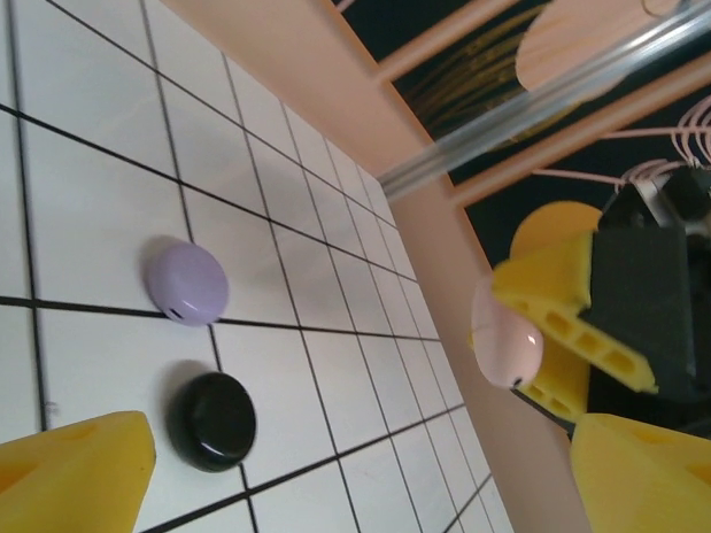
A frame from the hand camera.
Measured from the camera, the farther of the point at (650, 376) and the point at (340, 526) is the point at (340, 526).
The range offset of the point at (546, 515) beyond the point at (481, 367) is 46.5 cm.
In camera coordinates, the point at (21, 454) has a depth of 6.8 cm.
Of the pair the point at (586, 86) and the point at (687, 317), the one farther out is the point at (586, 86).
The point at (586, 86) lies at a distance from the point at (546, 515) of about 67.3 cm.
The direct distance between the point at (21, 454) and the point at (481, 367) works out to 16.8 cm.
